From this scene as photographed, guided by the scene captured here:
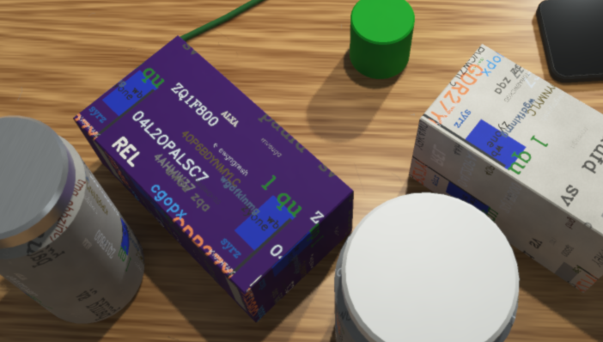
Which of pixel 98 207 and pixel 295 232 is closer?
pixel 98 207

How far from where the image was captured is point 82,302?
42.9 centimetres

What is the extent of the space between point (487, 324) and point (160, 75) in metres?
0.254

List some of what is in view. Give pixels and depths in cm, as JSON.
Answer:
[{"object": "cylinder", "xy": [380, 35], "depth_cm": 50.1}, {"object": "box", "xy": [537, 167], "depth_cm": 41.8}, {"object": "jar", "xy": [38, 218], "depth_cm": 34.1}]

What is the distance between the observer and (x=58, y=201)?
34.7 centimetres

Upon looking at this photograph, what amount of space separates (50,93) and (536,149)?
344mm

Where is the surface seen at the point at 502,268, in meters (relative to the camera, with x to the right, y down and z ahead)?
(0.094, 0.045, 0.349)

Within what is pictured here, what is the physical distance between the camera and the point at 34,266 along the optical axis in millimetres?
368

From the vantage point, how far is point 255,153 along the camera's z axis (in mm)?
445

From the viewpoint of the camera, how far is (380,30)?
1.650ft

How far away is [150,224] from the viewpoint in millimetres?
499

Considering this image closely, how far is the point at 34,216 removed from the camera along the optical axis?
34.0 cm

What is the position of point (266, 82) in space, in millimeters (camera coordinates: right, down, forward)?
(-25, -64, 543)

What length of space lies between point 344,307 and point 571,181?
150 mm

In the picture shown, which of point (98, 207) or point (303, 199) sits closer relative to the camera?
point (98, 207)

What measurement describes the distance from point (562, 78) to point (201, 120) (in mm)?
256

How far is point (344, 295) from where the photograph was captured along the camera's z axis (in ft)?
1.146
